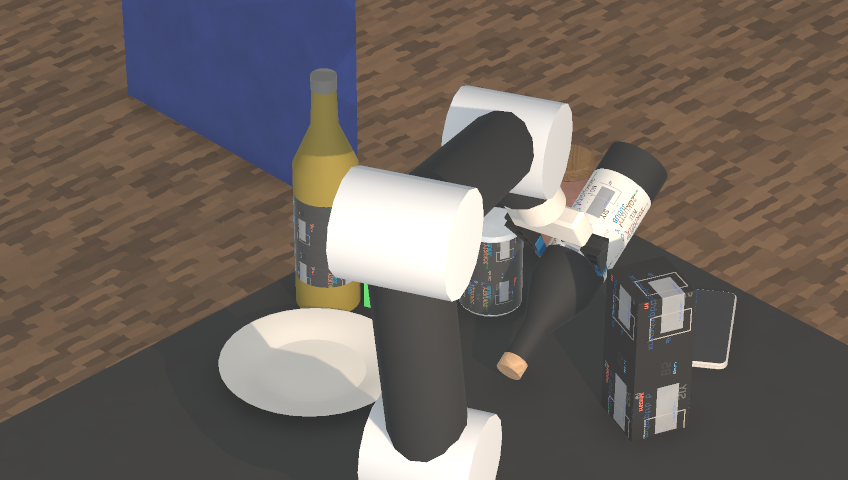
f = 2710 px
What's the z-distance of the bottle at pixel (317, 196) from the camera?
Answer:
About 3.07 meters.
How far is the bottle at pixel (317, 196) from the plate at pixel (304, 362)?
Answer:
About 0.19 meters.
How far into the scene is the can at pixel (496, 270), counting from the camera?
Answer:
About 3.12 meters.
Farther one, the point at (71, 185) or the plate at pixel (304, 362)?
Answer:
The point at (71, 185).
Tell me the distance between the camera and the point at (15, 116).
Answer:
About 5.12 meters.
